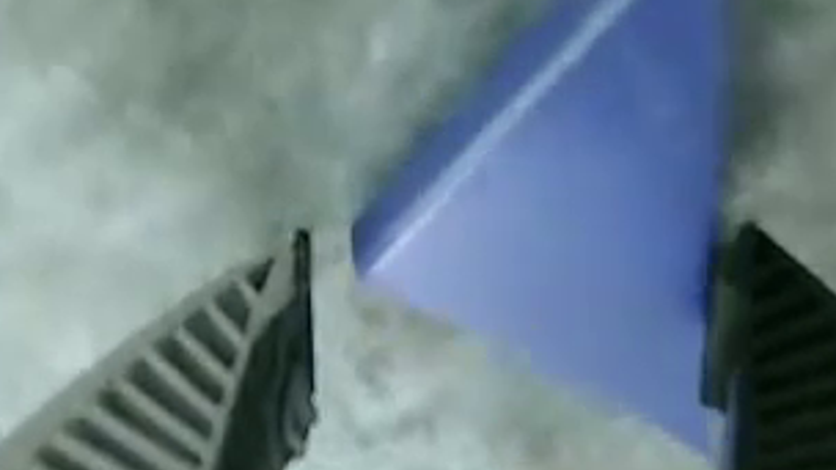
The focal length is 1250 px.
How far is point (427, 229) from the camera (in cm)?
11.4
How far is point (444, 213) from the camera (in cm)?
11.3
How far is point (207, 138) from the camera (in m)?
0.116
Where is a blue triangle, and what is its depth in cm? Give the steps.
Pixel: (565, 180)
Edges: (409, 146), (728, 162)
Span in the image = sqrt((728 - 409)**2 + (162 - 146)**2) = 319 px
Physical span ~ 2.9 cm
Distance from the camera = focal length * physical span / span in the image = 1250 * 2.9 / 319 = 11.4 cm
